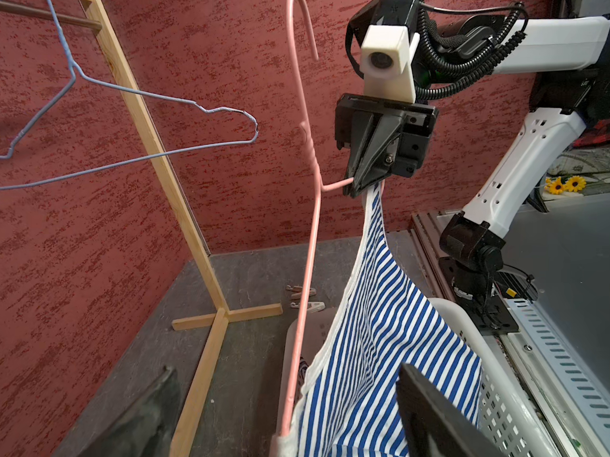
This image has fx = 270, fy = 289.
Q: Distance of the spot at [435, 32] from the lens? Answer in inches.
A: 12.4 inches
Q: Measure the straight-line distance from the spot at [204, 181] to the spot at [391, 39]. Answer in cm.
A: 76.0 centimetres
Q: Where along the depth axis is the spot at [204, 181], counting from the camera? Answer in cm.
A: 85.4 centimetres
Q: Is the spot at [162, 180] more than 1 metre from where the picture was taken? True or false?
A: False
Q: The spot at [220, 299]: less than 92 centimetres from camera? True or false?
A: True
